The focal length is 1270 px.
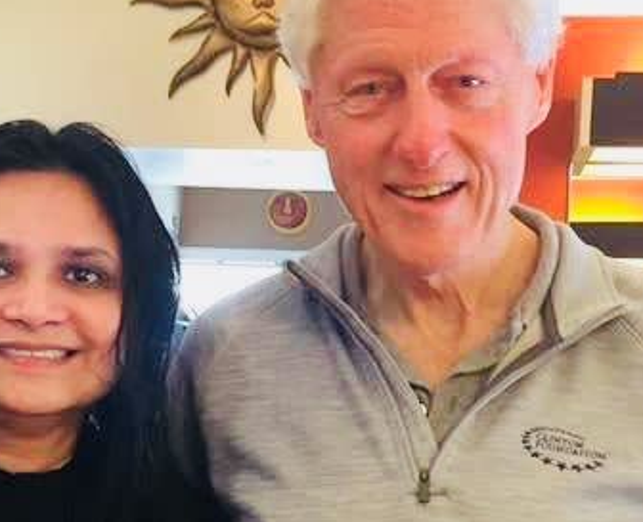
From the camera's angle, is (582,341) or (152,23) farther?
(152,23)

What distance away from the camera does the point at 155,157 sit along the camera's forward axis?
4734mm

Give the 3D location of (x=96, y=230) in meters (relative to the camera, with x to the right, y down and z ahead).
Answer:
(-0.25, -0.03, 1.41)

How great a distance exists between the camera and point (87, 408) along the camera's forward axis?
4.74 feet

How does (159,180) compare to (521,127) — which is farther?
(159,180)

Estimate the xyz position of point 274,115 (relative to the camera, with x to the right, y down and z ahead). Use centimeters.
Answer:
(-17, -52, 451)

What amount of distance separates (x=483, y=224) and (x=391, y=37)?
0.71 ft

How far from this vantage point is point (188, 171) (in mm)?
5159

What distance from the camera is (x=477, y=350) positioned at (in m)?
1.36

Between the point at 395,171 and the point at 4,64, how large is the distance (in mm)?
3572

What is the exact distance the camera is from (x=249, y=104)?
452 cm

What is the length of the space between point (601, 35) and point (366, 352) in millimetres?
3654

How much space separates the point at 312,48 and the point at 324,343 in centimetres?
32

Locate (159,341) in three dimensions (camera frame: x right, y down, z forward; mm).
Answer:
(-189, 94, 1486)

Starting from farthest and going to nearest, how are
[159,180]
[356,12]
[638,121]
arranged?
[159,180] → [638,121] → [356,12]

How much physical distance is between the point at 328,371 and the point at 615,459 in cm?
30

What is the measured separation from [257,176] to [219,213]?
85.5 inches

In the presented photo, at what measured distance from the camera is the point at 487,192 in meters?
1.31

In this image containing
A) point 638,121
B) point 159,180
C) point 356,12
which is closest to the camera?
point 356,12

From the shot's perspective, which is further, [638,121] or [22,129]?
[638,121]

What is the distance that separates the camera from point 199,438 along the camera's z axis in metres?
1.52

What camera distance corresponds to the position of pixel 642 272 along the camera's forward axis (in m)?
1.42

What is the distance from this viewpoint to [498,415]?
1.31 m
